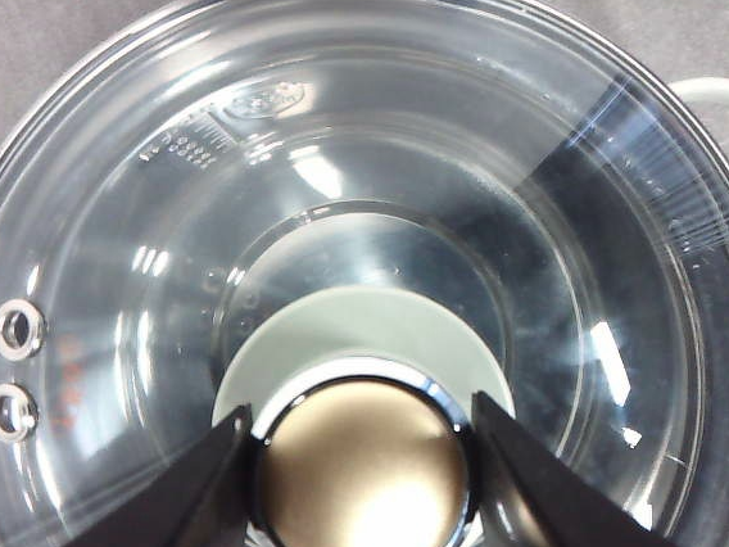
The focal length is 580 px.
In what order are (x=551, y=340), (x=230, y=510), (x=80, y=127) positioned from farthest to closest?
(x=551, y=340) > (x=80, y=127) > (x=230, y=510)

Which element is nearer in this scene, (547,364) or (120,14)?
(547,364)

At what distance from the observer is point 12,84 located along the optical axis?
0.31m

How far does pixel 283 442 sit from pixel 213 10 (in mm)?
116

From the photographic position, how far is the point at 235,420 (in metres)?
0.11

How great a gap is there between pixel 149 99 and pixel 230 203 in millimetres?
71

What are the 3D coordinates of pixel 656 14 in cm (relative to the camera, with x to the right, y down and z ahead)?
(14.6, -13.0, 29.3)

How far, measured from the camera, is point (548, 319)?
256 millimetres

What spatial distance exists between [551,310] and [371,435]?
167 millimetres

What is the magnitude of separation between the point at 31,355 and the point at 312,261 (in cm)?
12.9

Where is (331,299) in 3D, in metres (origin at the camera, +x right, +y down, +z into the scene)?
(-0.008, 0.006, 0.134)

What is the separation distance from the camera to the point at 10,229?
168mm

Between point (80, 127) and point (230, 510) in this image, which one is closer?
point (230, 510)

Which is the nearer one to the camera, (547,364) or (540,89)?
(540,89)

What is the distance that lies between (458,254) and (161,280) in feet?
0.43

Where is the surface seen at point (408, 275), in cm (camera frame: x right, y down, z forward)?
(2.1, 0.1, 27.7)

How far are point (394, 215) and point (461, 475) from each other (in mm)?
175

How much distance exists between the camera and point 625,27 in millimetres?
293

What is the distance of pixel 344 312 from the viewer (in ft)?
0.43

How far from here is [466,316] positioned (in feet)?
0.90

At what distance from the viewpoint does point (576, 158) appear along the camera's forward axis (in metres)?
0.18

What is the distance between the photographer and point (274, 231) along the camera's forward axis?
0.27 metres

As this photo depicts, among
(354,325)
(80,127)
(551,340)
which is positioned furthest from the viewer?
(551,340)
